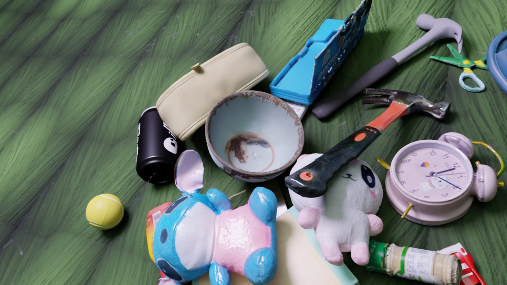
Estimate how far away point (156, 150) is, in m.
0.68
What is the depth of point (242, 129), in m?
0.56
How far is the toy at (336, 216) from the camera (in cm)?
50.2
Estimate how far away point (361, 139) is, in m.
0.51
